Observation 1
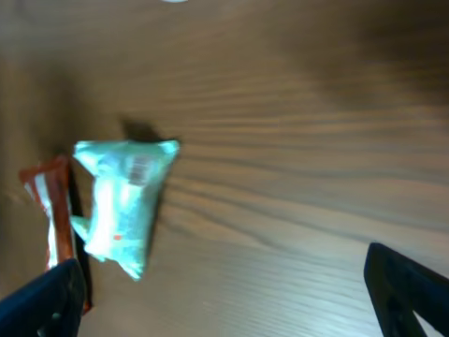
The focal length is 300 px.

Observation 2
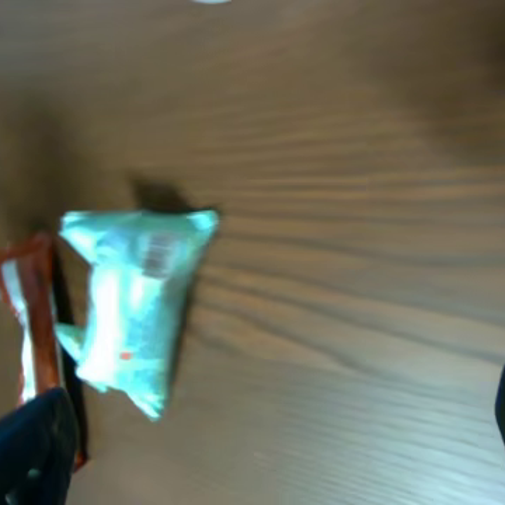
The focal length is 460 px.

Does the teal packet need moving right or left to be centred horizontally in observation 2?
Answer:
right
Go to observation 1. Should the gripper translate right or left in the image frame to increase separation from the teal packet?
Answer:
right
